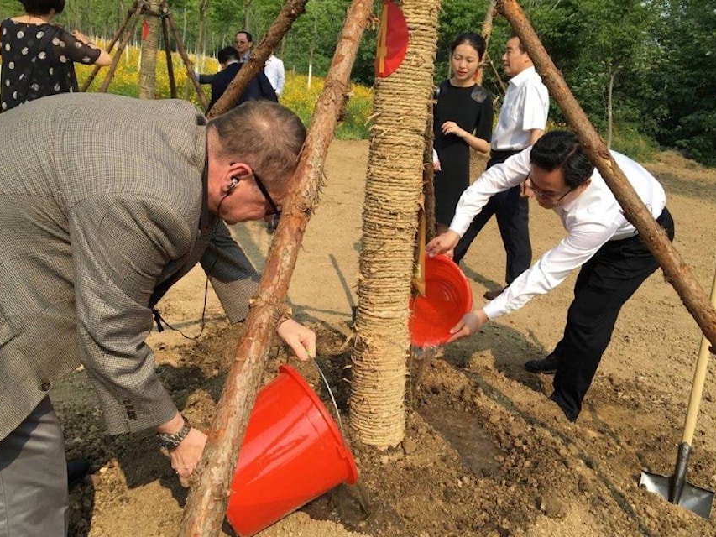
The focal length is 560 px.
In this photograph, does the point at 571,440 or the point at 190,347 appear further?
the point at 190,347

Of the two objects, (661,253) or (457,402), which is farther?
(457,402)

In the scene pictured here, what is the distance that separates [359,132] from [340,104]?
436 inches

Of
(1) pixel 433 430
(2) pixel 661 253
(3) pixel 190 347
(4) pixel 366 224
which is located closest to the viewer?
(2) pixel 661 253

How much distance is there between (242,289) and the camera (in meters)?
2.28

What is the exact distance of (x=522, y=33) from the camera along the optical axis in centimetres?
216

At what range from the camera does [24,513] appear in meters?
1.70

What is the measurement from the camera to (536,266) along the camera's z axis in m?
2.68

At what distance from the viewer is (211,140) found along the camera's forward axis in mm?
1536

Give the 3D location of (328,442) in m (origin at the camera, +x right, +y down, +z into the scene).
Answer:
(-0.10, 0.61, 1.99)

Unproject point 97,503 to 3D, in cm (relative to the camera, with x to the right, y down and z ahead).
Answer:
(-108, 97, 235)

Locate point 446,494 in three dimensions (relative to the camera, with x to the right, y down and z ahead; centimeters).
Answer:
(39, 99, 247)

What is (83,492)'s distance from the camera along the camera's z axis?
239 centimetres

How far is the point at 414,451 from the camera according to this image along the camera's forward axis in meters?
2.72

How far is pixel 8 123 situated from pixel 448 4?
21.9m

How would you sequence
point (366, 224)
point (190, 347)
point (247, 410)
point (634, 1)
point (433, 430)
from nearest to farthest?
point (247, 410)
point (366, 224)
point (433, 430)
point (190, 347)
point (634, 1)

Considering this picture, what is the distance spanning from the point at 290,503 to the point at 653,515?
63.4 inches

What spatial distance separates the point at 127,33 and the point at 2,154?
187 inches

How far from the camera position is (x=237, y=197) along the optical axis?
1566 mm

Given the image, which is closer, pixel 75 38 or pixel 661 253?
pixel 661 253

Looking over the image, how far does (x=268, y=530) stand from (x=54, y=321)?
122cm

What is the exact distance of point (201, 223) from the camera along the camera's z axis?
5.21 feet

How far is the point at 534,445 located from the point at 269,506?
145cm
